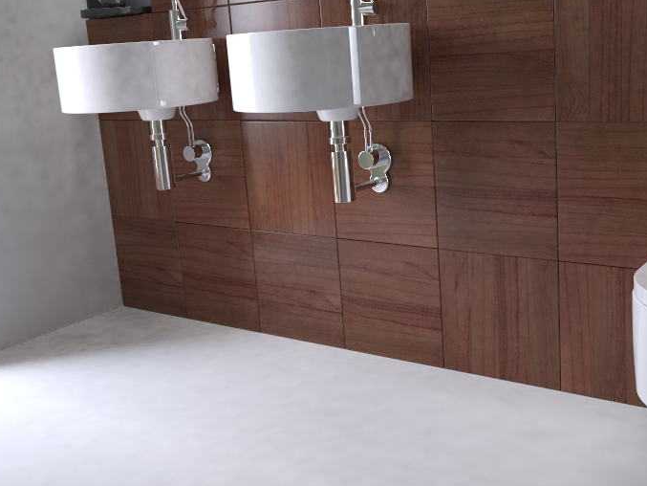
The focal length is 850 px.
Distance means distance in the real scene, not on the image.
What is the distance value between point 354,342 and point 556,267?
0.66 metres

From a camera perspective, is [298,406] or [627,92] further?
[298,406]

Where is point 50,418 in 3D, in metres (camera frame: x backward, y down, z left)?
(-2.09, 0.42, 0.65)

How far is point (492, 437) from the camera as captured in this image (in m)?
1.79

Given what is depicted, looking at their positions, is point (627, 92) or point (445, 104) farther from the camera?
point (445, 104)

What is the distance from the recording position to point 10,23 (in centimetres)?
252

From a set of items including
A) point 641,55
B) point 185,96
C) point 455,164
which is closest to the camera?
point 641,55

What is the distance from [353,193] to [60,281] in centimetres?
118

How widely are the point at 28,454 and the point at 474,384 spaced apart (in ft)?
3.39

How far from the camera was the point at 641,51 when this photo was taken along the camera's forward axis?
1.68 m

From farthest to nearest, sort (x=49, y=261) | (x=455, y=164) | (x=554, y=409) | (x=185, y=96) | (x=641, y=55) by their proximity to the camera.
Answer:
(x=49, y=261) > (x=185, y=96) > (x=455, y=164) > (x=554, y=409) > (x=641, y=55)

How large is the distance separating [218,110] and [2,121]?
25.3 inches

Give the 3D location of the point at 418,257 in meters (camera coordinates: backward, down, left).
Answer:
(-2.14, 0.04, -0.24)

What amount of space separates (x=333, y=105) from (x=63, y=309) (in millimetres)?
1408

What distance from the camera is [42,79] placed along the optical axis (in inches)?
103

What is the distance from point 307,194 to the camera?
232 cm

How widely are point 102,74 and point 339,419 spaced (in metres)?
1.02

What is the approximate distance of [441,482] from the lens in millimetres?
1631

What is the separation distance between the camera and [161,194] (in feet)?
8.83

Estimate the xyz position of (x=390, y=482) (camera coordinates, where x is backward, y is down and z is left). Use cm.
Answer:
(-165, 46, -13)

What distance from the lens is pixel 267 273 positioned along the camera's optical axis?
2.48 metres

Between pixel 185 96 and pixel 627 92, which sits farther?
pixel 185 96

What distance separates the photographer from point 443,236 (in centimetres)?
208
